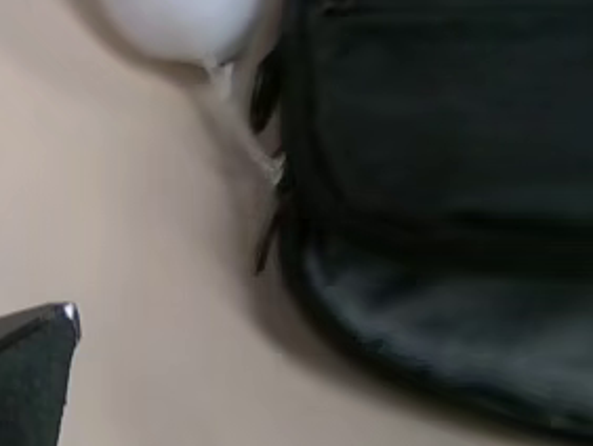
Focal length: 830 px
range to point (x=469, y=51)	10 inches
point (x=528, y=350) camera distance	8 inches
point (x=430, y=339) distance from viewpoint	8 inches
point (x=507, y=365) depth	8 inches
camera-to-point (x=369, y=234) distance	8 inches
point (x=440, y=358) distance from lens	8 inches
